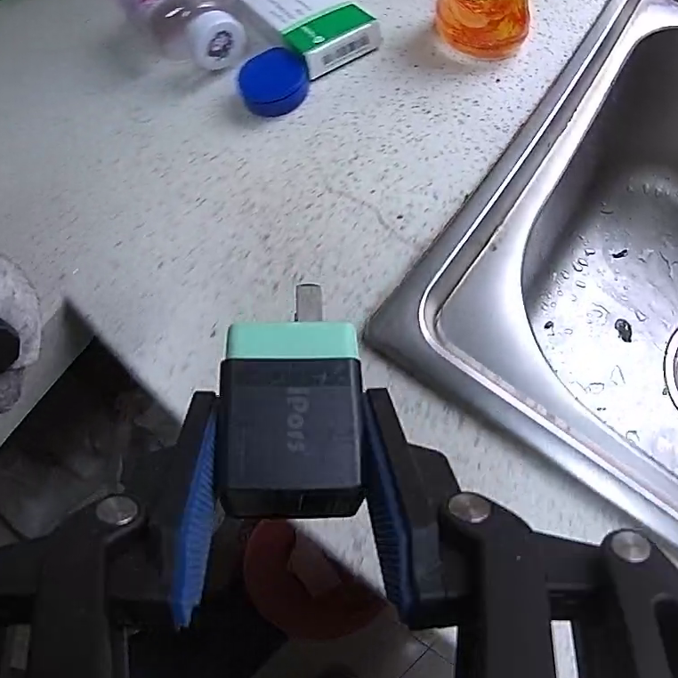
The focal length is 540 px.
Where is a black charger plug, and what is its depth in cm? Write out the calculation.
Pixel: (292, 416)
Opposite edges: (220, 401), (362, 401)
Size in pixels = 362 - 220 = 142 px
Real size: about 2.9 cm
Depth = focal length * real size / size in pixels = 540 * 2.9 / 142 = 11.0 cm
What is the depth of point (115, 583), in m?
0.06
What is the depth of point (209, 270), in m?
0.29
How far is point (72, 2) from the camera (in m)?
0.48
